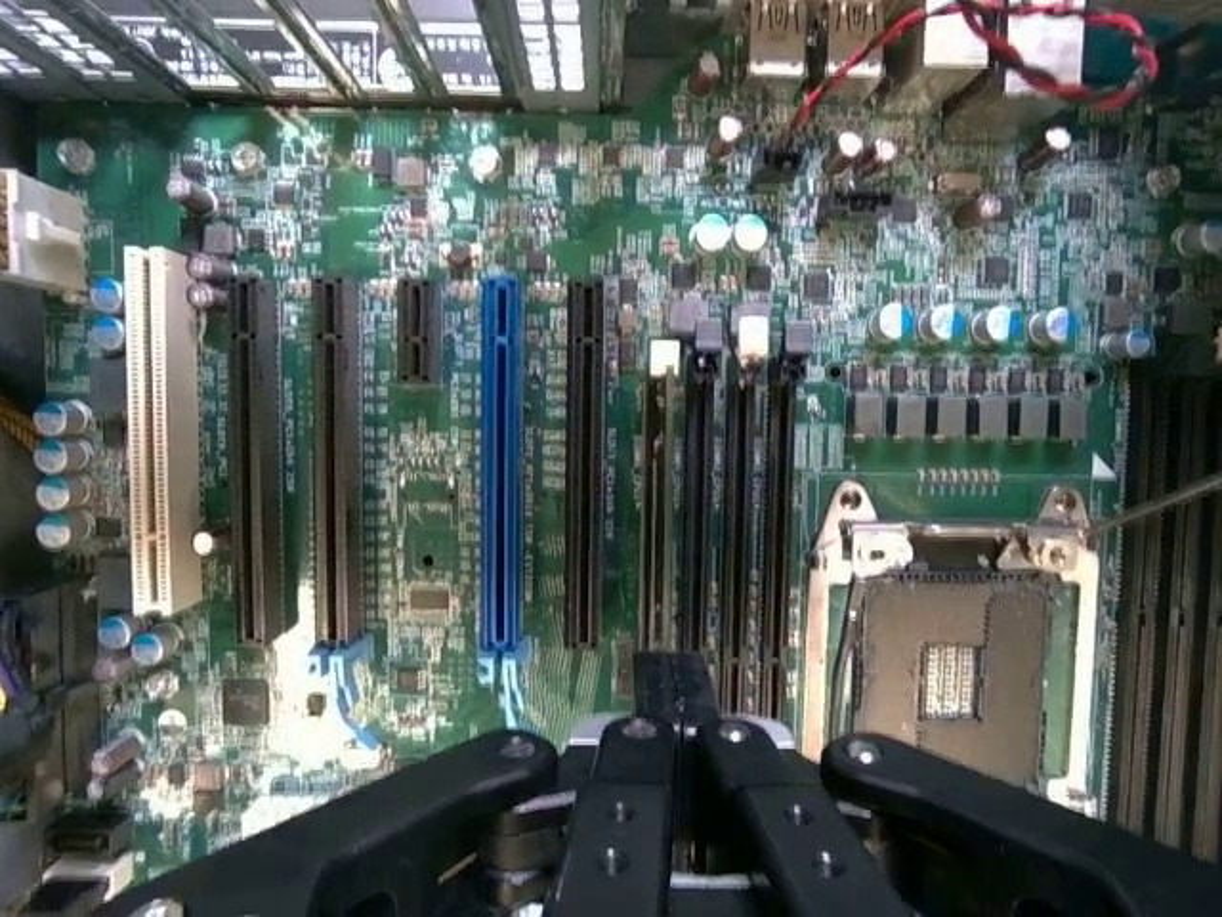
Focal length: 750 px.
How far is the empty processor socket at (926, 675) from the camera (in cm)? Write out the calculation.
Physical size ~ 4.9 cm
Edge pixels: (860, 672), (1043, 683)
Size in pixels = sqrt((1043 - 860)**2 + (683 - 672)**2) = 183 px
Depth = focal length * physical size / size in pixels = 750 * 4.9 / 183 = 20.1 cm
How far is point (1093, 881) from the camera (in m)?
0.076
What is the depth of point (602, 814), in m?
0.088
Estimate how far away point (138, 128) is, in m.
0.185
